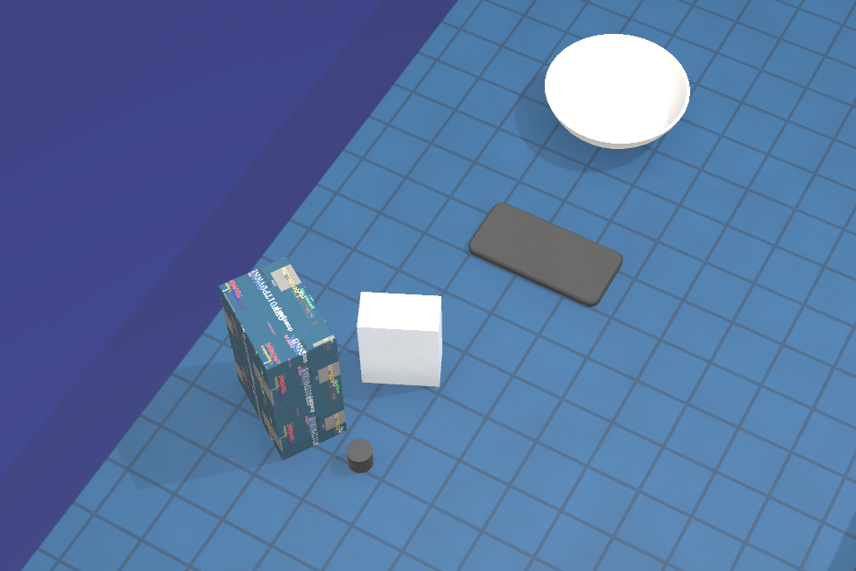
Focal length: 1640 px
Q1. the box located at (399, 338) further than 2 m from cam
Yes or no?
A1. no

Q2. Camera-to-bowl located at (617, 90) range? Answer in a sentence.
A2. The depth is 1.71 m.

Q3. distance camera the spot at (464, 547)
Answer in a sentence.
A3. That's 1.43 m.

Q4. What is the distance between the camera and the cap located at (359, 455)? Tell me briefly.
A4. Maybe 1.46 m.

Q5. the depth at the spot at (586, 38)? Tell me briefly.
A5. Close to 1.70 m.

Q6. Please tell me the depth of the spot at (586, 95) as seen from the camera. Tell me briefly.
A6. Roughly 1.71 m.

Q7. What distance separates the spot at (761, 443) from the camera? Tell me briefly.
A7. About 1.48 m.

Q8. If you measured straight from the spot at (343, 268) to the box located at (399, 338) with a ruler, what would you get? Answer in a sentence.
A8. They're about 0.17 m apart.

